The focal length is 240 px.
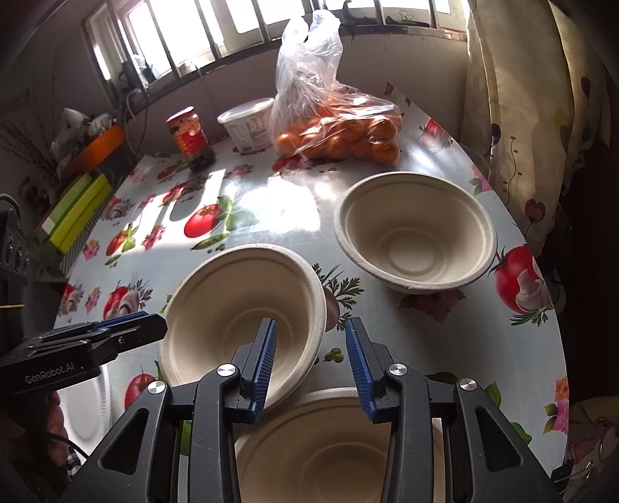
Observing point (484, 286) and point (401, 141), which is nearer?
point (484, 286)

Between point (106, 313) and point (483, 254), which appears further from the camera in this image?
point (106, 313)

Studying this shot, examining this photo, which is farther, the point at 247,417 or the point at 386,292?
the point at 386,292

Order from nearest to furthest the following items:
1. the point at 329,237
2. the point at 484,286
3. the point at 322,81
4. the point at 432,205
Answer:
the point at 484,286
the point at 432,205
the point at 329,237
the point at 322,81

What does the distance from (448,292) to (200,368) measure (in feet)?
0.69

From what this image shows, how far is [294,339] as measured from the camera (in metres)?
0.17

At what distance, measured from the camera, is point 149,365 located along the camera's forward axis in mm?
191

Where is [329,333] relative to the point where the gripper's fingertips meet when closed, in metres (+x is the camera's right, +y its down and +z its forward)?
(0.015, 0.019, 0.052)

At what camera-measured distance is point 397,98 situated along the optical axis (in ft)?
1.27

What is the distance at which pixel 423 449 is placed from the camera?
0.134 feet

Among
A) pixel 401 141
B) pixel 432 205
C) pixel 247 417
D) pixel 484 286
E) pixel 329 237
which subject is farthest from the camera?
pixel 401 141

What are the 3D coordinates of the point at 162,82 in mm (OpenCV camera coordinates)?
(-437, -537, 453)

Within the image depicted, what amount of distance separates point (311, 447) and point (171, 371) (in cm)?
10.8

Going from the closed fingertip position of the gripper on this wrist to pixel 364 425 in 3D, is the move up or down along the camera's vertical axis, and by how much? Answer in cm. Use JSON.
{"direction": "down", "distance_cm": 5.7}

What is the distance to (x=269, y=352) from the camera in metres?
0.10

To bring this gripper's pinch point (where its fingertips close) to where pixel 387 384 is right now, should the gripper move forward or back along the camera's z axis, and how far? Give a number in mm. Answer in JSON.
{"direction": "back", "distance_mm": 56}

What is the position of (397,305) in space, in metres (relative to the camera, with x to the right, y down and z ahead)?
(0.071, 0.034, 0.181)

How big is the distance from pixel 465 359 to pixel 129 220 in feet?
1.96

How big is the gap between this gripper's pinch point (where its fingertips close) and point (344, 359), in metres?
0.06

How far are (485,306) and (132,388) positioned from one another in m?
0.35

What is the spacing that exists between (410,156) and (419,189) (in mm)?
141

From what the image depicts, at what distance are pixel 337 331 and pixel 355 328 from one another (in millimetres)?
80

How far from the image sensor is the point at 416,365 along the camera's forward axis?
0.486ft

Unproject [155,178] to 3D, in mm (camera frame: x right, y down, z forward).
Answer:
(-417, -228, 518)

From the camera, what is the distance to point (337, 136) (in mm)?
303

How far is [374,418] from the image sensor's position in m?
0.06

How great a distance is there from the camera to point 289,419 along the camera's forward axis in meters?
0.11
